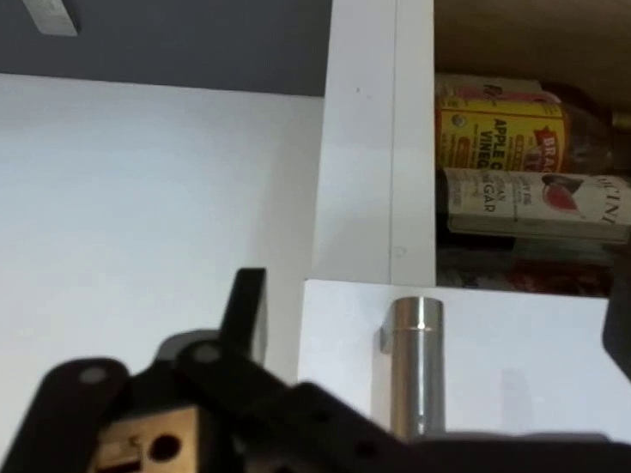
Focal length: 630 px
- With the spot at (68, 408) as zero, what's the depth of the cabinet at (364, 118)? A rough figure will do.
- It's 181 mm farther away.
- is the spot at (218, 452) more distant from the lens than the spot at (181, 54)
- No.
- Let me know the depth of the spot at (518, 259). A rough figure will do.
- I'd say 380 mm.
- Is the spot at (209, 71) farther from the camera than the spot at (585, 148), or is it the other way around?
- The spot at (209, 71) is farther.
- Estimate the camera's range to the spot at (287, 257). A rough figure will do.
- Looks like 571 mm.
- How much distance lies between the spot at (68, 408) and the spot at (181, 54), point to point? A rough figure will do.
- 545 mm
